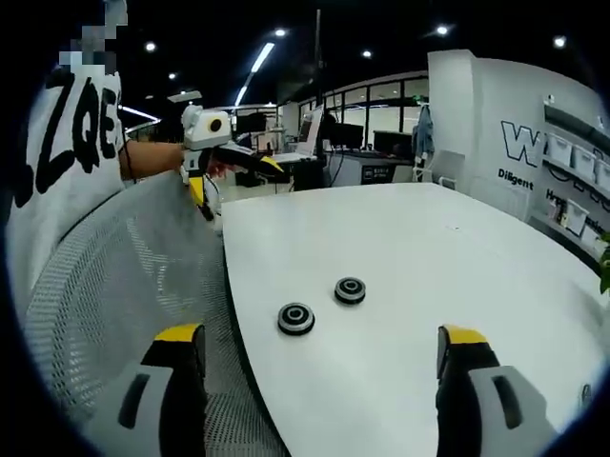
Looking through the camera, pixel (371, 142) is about 3.8 m away.
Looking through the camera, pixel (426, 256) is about 0.4 m away.
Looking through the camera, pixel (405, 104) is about 2.8 m away.
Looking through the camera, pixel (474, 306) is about 0.2 m away.
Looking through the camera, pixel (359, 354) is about 0.2 m away.
